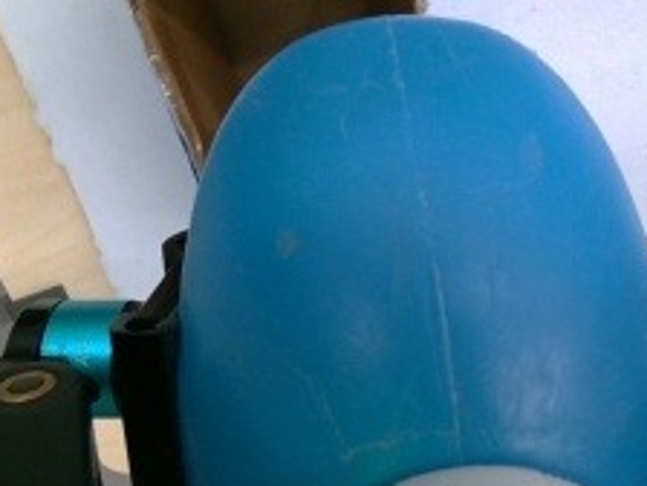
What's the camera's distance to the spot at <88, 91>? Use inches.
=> Approx. 15.9 in
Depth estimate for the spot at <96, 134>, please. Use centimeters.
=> Approx. 41.2 cm
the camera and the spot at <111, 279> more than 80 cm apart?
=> No
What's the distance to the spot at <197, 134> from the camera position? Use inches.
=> Approx. 9.6 in
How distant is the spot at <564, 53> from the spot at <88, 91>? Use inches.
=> Approx. 11.8 in
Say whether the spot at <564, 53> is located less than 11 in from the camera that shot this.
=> No
